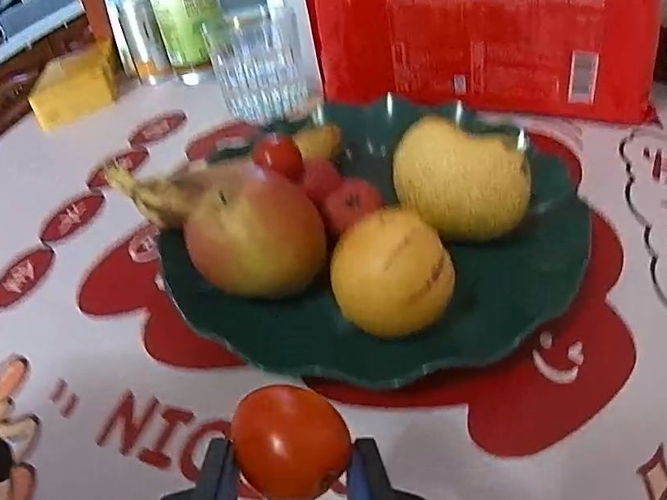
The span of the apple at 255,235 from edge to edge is 6cm.
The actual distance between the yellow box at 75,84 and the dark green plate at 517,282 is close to 52cm.
